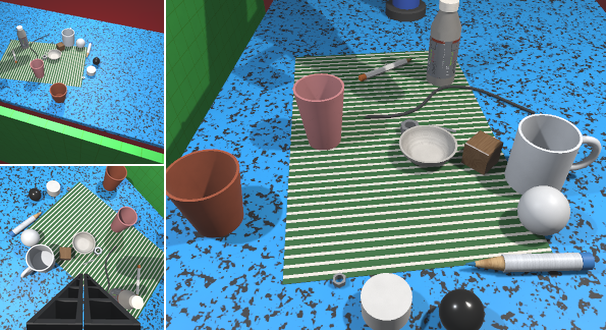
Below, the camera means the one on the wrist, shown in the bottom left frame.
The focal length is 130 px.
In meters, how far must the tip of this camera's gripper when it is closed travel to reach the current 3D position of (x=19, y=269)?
0.339

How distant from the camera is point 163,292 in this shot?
472mm

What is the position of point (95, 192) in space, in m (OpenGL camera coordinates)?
(0.053, 0.224, -0.530)

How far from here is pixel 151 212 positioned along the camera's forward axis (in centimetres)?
54.6

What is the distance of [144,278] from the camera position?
47.3 cm

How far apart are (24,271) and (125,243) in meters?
0.355

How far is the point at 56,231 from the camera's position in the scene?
467mm

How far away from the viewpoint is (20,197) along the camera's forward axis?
1.571 ft

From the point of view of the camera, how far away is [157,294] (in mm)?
467

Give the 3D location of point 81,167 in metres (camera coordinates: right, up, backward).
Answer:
(-0.001, 0.334, -0.549)

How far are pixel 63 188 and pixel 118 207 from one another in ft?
0.748

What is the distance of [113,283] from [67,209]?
316 mm

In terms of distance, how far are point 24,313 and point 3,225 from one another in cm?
29.0

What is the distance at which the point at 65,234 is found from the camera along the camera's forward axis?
47.0 cm

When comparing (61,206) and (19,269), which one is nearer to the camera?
(19,269)

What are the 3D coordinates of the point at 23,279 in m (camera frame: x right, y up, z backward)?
(-0.184, -0.098, -0.416)

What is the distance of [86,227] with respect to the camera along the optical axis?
1.601ft

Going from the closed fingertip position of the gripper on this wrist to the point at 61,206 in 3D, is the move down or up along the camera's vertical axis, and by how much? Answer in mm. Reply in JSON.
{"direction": "up", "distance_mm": 194}

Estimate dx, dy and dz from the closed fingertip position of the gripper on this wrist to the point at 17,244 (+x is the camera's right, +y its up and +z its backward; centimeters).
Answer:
(-21.5, 5.0, -29.1)

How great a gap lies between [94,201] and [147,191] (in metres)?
0.388

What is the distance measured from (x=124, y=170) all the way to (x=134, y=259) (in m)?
0.332

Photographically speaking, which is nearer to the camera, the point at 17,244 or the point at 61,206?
the point at 17,244

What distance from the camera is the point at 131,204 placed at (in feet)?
1.776
